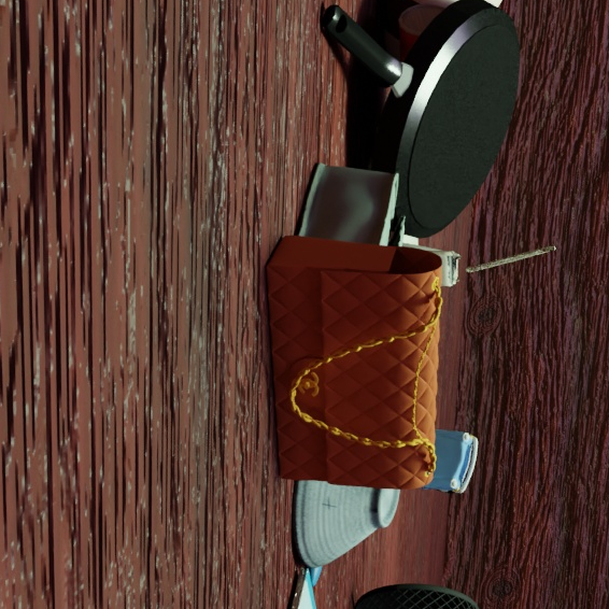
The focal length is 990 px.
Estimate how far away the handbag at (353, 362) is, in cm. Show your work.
Edge pixels: (353, 242), (353, 486)
True size ≈ 16.3 cm
Apparent size = 486 - 242 = 244 px
Depth = focal length × true size / apparent size = 990 × 16.3 / 244 = 66.1 cm
